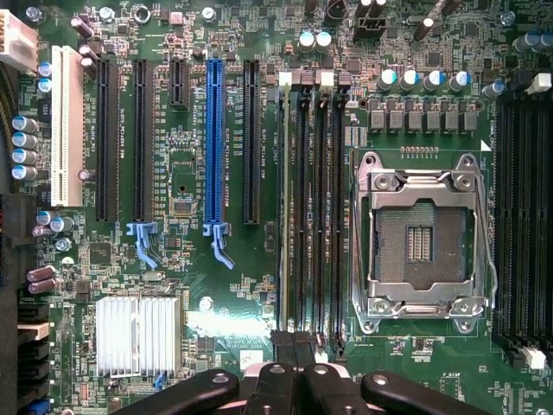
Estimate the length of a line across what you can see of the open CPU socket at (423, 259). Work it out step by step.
True size ≈ 8.4 cm
Edges: (423, 170), (423, 318)
Size in pixels = 318 − 170 = 148 px
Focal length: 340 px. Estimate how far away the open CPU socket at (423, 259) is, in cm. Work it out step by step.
Distance = focal length × true size / size in pixels = 340 × 8.4 / 148 = 19.3 cm
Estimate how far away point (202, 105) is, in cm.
19.6
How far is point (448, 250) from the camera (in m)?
0.19
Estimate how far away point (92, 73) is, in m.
0.19
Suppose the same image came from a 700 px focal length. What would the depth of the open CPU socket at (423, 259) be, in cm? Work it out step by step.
Distance = focal length × true size / size in pixels = 700 × 8.4 / 148 = 39.7 cm
